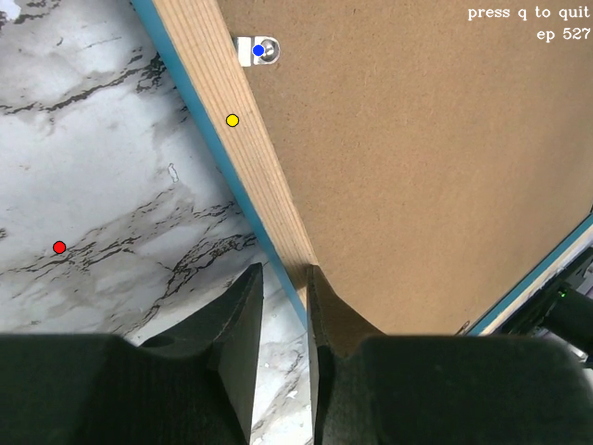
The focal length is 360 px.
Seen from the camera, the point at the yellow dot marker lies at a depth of eleven centimetres.
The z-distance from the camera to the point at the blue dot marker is eleven centimetres.
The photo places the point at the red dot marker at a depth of eleven centimetres.
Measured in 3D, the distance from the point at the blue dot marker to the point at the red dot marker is nine centimetres.
